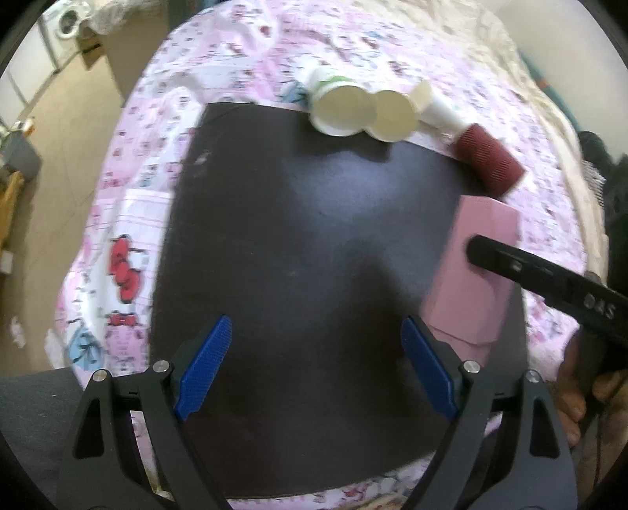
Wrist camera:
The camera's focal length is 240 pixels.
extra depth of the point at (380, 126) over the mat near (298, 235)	5 cm
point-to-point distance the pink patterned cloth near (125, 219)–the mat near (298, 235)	16 cm
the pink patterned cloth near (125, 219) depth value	17 cm
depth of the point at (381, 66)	35 cm
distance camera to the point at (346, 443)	16 cm
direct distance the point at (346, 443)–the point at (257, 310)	15 cm
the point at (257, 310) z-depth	18 cm
